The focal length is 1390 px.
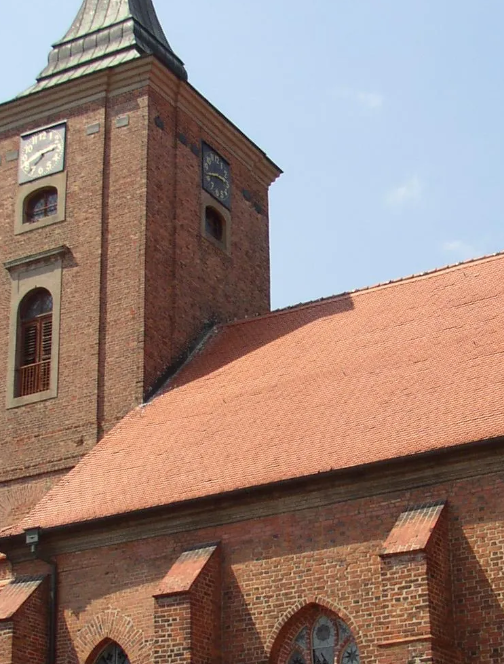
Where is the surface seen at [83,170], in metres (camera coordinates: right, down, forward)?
(-3.21, -3.07, 26.97)

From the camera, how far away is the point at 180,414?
22.8m

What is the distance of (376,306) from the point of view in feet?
76.2

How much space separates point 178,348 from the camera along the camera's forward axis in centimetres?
2544

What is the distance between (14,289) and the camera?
2668 centimetres

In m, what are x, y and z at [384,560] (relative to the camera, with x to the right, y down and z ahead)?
(1.61, 2.78, 16.84)

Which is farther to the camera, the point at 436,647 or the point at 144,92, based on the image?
the point at 144,92

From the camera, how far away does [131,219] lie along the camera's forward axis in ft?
84.8

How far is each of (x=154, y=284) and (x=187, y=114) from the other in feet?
14.1

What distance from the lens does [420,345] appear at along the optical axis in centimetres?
2097

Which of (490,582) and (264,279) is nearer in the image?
(490,582)

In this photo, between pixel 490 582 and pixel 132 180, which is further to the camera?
pixel 132 180

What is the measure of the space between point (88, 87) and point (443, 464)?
13217mm

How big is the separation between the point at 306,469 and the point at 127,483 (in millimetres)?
3598

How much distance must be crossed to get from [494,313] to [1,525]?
934 cm

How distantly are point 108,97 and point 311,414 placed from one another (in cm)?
980

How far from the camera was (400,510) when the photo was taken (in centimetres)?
1767

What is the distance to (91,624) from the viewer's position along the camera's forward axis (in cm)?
1994

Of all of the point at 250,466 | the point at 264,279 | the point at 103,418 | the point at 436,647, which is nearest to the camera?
the point at 436,647

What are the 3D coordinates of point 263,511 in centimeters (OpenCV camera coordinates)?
(16, 243, 1884)

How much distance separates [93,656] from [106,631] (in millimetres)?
439

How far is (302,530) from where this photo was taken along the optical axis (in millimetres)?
18456

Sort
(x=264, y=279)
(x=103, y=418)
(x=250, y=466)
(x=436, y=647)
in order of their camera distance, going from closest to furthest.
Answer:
1. (x=436, y=647)
2. (x=250, y=466)
3. (x=103, y=418)
4. (x=264, y=279)
